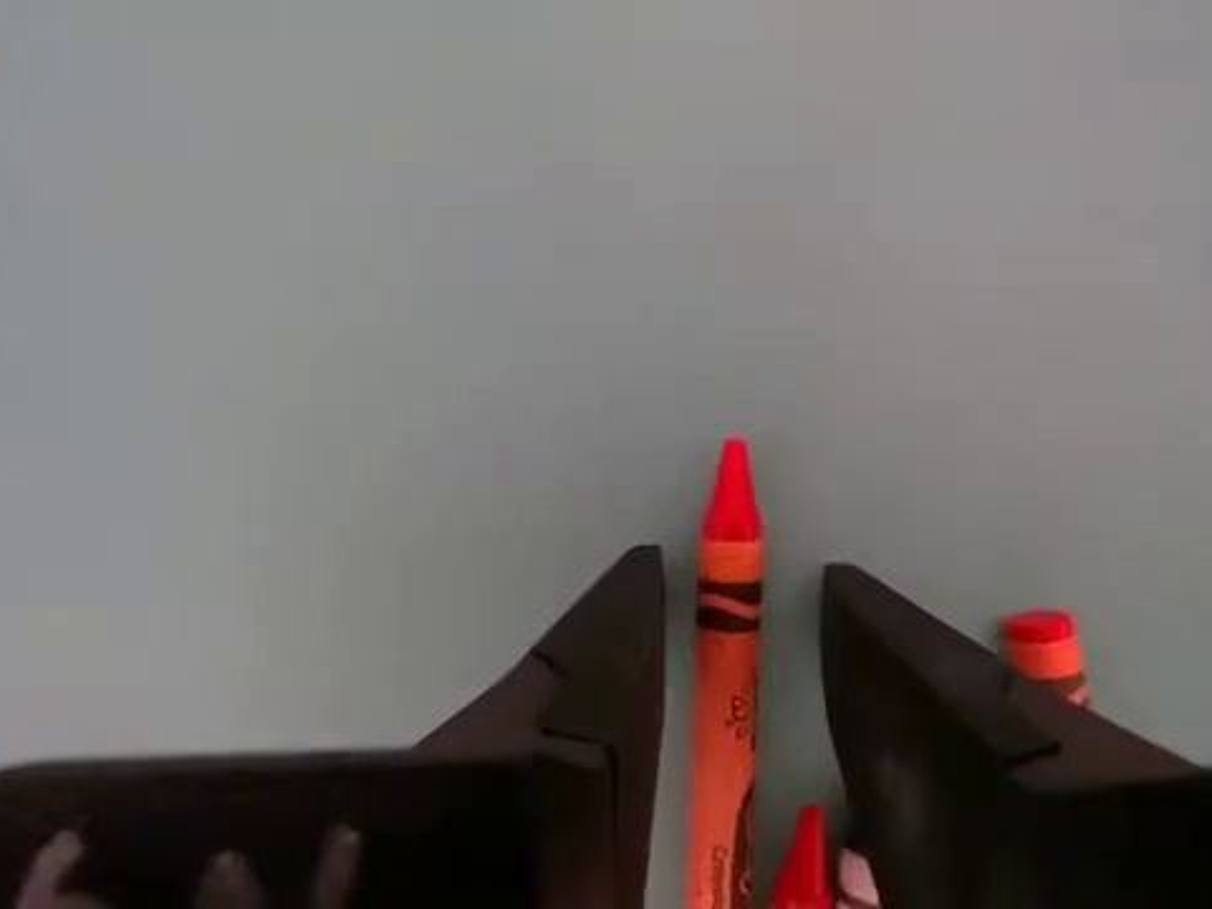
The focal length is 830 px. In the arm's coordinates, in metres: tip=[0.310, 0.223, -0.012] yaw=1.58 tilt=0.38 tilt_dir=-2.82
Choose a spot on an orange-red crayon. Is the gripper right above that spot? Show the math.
Orange-red crayon: pixel (728, 662)
Where the gripper would land: (764, 599)
Offset right in the picture ~ -0.004 m
Offset up in the picture ~ -0.006 m
Picture right, in the arm's axes = (cos(yaw), sin(yaw)) = (cos(1.58), sin(1.58)) = (-0.009, 1.000)
Picture up, in the arm's axes = (-sin(yaw), cos(yaw)) = (-1.000, -0.009)
Move = offset right * picture right + offset up * picture up = -0.004 * (-0.009, 1.000) + (-0.006) * (-1.000, -0.009) = (0.006, -0.004) m
Target = tip + move = (0.310, 0.223) + (0.006, -0.004) = (0.316, 0.219) m
Length of the move = sqrt(0.006**2 + (-0.004)**2) = 0.007 m
Lined up (within 0.02 m)? 0.007 < 0.02, so yes
